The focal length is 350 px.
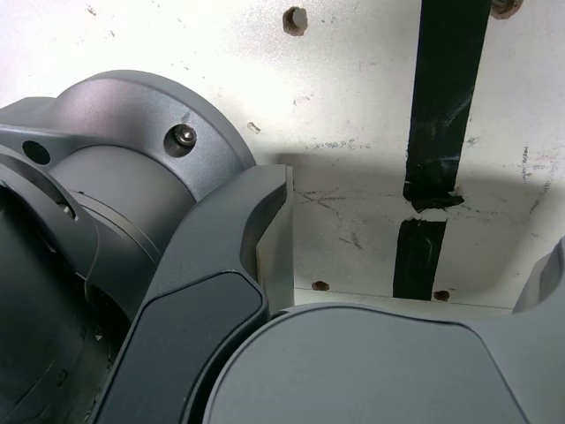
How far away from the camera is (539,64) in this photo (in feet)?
0.340

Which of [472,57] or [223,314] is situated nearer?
[223,314]

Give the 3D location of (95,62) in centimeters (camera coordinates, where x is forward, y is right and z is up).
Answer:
(13.4, -7.2, 5.9)

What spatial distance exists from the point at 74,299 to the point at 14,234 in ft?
0.082

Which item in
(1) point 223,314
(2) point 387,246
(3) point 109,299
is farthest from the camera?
(2) point 387,246

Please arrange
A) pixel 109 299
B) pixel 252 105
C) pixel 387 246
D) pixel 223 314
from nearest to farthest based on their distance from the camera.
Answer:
1. pixel 223 314
2. pixel 109 299
3. pixel 252 105
4. pixel 387 246

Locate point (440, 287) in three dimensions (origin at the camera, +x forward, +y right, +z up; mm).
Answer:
(169, 80, -37)

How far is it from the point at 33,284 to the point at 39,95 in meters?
0.108

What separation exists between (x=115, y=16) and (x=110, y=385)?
121 millimetres

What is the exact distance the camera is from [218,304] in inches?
2.73

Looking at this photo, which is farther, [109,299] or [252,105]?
[252,105]

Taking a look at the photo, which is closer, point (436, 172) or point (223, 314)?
point (223, 314)

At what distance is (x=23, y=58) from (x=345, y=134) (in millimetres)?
135

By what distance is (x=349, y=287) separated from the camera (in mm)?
183

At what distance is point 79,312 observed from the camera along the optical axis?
9.5 centimetres

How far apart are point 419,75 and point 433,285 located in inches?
4.08

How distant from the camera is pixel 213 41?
12.0cm

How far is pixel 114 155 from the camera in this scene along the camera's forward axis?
0.411 feet

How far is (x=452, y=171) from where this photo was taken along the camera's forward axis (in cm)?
13.1

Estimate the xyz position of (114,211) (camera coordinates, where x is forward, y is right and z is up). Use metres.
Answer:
(0.112, -0.054, 0.000)

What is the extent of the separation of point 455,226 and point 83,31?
0.546 feet

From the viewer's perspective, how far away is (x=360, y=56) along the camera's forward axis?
0.112 meters

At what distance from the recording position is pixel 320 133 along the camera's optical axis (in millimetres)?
133
